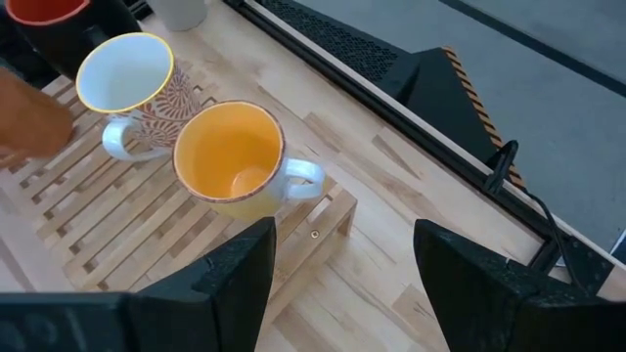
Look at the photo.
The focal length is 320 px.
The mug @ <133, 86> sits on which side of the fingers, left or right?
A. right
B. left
B
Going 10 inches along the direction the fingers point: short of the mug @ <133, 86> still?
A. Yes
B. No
B
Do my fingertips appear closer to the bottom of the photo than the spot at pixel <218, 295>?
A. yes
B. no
B
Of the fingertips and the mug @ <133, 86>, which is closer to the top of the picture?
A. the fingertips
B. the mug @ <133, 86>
B
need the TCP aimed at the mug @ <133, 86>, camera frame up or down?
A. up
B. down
A
